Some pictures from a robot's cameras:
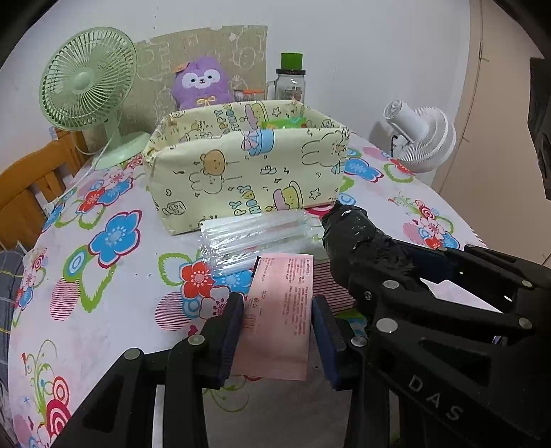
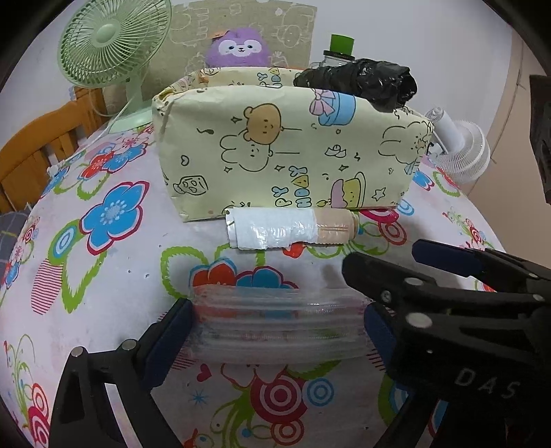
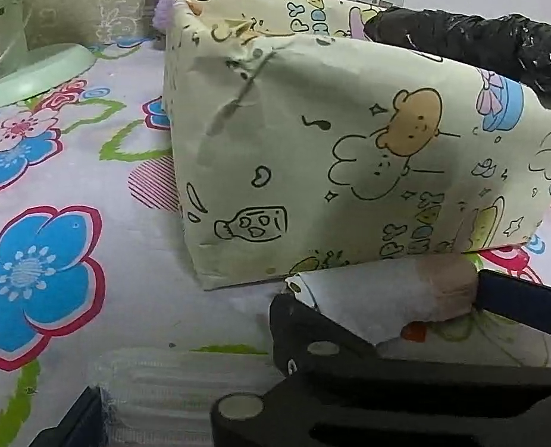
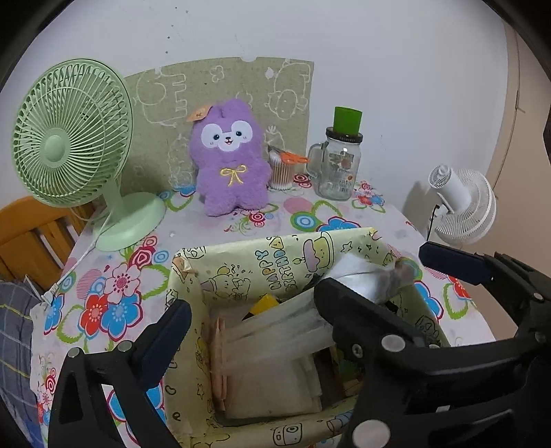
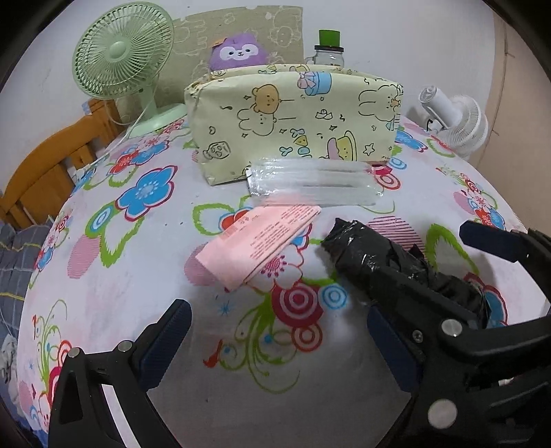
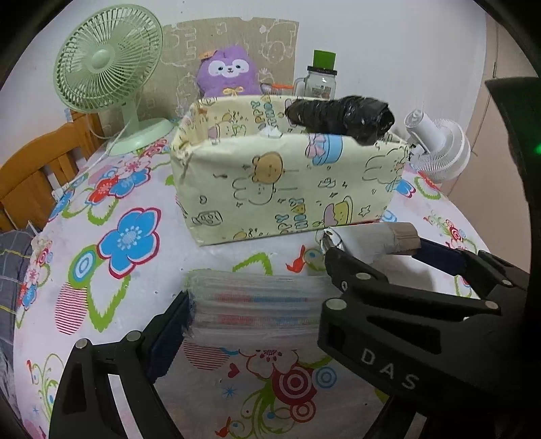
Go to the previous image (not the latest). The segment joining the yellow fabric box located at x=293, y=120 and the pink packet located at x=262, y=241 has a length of 10.1 cm.
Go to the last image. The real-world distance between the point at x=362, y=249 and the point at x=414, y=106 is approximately 88.2 cm.
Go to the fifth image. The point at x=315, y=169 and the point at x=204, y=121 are 10.0 cm apart.
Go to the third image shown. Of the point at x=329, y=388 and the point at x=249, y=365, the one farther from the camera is the point at x=249, y=365.
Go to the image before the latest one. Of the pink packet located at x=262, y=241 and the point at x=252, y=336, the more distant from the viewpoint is the pink packet located at x=262, y=241.
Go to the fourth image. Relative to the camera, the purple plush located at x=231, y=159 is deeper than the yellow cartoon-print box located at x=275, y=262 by 13.3 cm.
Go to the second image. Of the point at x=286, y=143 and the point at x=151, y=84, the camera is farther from the point at x=151, y=84.
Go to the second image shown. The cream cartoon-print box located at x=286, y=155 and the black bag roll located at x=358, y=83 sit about 6.7 cm from each other.
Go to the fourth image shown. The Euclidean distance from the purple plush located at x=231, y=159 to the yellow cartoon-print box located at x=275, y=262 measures 21.8 cm.
